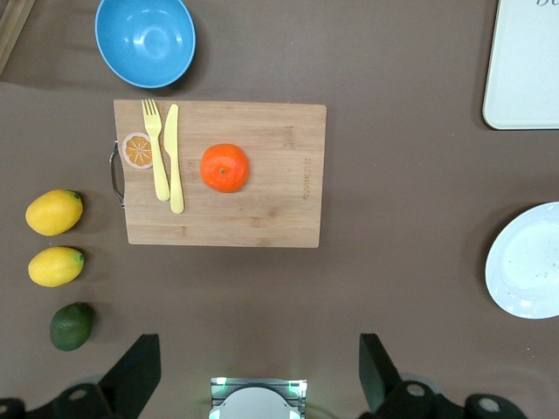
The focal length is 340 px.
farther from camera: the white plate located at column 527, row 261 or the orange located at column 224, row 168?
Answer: The white plate
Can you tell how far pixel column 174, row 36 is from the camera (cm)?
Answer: 49.3 cm
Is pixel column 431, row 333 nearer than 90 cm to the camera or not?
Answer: Yes
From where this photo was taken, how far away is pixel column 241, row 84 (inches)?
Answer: 20.7 in
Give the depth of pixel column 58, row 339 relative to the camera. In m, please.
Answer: 0.576 m
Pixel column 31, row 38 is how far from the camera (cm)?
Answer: 50.3 cm
